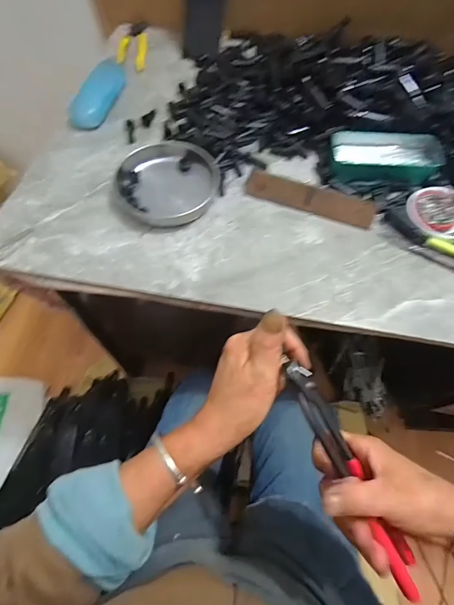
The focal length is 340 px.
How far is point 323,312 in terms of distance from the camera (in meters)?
0.41

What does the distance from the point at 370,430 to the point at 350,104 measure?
3.055 ft

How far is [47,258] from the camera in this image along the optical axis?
426mm

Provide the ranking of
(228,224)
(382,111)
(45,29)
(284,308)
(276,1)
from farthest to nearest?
(276,1)
(45,29)
(382,111)
(228,224)
(284,308)

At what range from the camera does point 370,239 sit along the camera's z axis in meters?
0.45

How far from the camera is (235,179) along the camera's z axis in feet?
1.64

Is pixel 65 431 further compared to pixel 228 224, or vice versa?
pixel 65 431

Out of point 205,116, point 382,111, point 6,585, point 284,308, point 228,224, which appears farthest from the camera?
point 205,116

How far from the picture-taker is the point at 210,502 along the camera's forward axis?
1.597 feet

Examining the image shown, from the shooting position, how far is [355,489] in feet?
0.83

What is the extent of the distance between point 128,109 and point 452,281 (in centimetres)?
57.2

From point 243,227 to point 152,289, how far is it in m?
0.15

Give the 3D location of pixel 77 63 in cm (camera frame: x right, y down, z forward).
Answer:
(-37.1, -59.0, 82.8)

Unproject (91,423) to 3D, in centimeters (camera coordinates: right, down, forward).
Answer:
(-35.3, 31.6, 87.5)

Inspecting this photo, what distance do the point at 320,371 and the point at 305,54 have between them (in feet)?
2.99

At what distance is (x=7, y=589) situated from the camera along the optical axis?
219 mm

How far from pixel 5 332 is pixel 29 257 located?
3.170 ft

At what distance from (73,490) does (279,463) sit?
33.9cm

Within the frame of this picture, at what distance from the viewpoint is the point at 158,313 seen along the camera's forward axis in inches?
36.37

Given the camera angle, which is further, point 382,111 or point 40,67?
point 40,67

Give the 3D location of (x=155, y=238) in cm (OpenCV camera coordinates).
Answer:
(-9.4, -8.5, 44.3)

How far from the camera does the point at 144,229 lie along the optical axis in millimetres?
450

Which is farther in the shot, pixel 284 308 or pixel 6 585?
pixel 284 308
